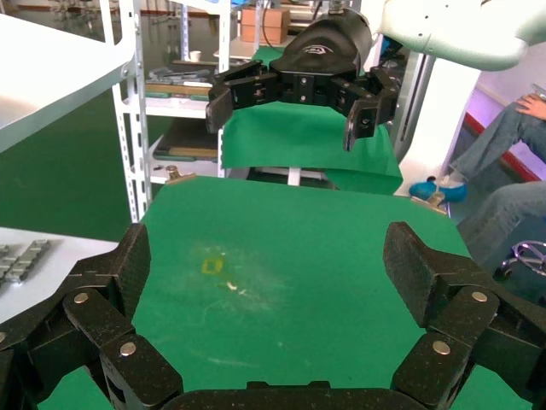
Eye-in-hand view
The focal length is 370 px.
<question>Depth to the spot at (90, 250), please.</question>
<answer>about 782 millimetres</answer>
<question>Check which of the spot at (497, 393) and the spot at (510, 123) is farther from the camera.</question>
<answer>the spot at (510, 123)</answer>
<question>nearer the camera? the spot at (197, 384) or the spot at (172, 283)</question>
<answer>the spot at (197, 384)</answer>
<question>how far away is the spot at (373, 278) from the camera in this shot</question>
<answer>about 628 millimetres</answer>
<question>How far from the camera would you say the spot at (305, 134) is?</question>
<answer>about 1337 millimetres</answer>
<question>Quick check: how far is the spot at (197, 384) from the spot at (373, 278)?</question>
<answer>about 336 millimetres</answer>
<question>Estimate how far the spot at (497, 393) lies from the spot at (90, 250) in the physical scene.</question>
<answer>about 755 millimetres</answer>
